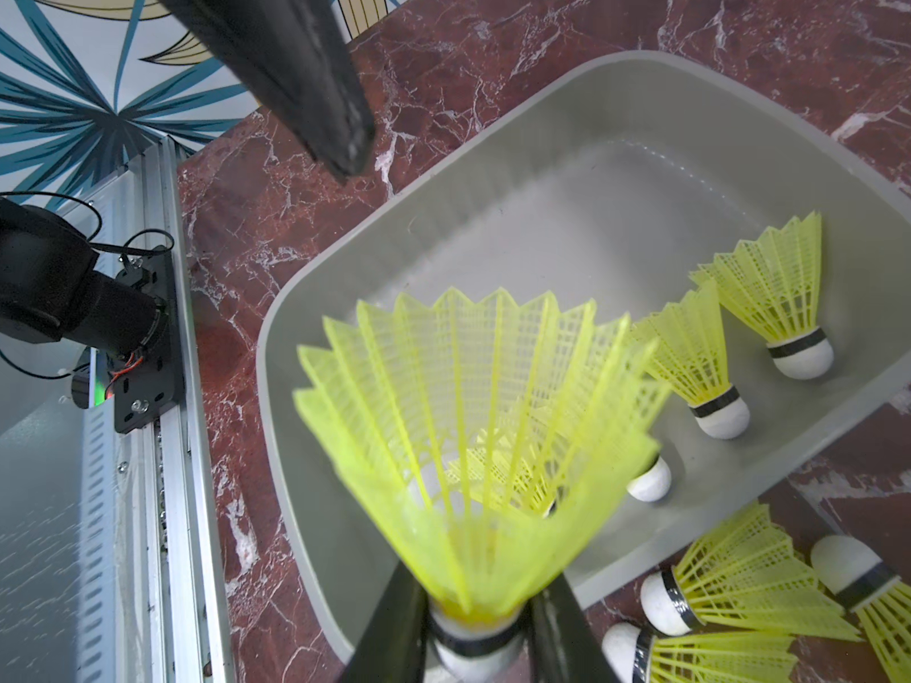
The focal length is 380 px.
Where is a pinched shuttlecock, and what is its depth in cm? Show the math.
Location: (686, 325)
Edge pixels: (671, 302), (707, 433)
Size in pixels = √((707 - 671)² + (433 - 302)²) = 136 px
Actual size ≈ 7.2 cm
Distance from the camera = focal length · actual size / size in pixels = 380 · 7.2 / 136 = 20.1 cm
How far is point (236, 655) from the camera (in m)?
0.26
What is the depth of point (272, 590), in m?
0.27
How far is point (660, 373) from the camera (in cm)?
21.7
